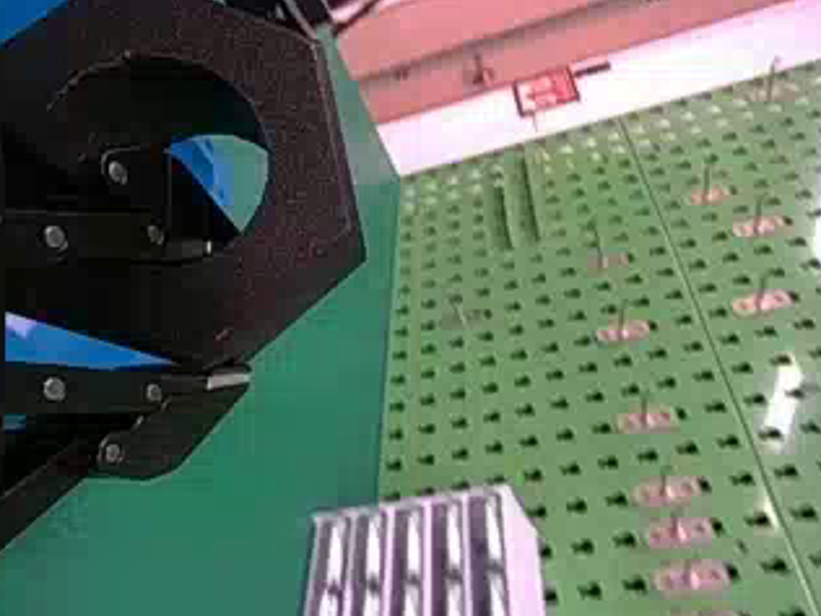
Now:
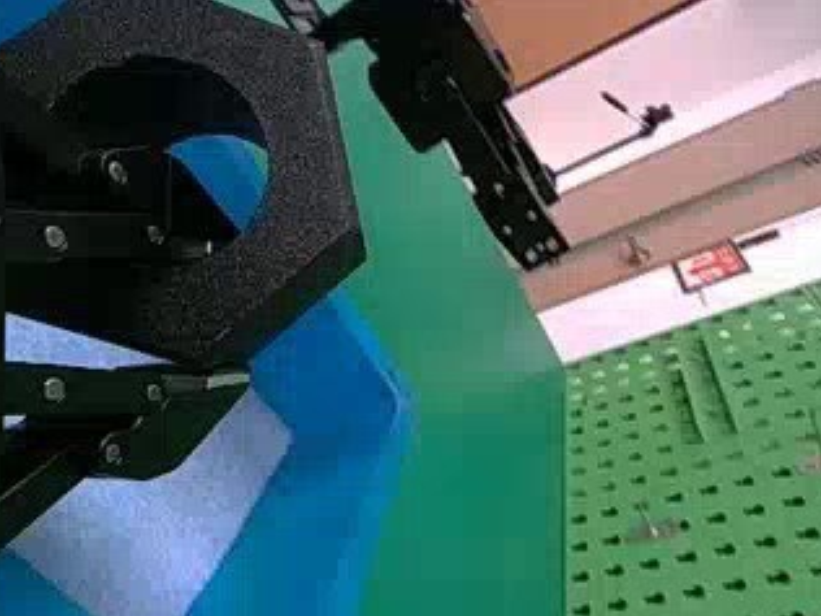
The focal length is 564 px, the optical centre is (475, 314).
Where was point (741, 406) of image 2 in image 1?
[546, 218]
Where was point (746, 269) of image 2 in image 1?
[577, 97]
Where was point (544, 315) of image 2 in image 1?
[386, 127]
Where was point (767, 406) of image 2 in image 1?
[567, 219]
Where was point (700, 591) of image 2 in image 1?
[492, 361]
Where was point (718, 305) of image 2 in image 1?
[545, 129]
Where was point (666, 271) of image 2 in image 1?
[506, 93]
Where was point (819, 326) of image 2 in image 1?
[620, 153]
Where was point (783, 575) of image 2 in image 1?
[555, 346]
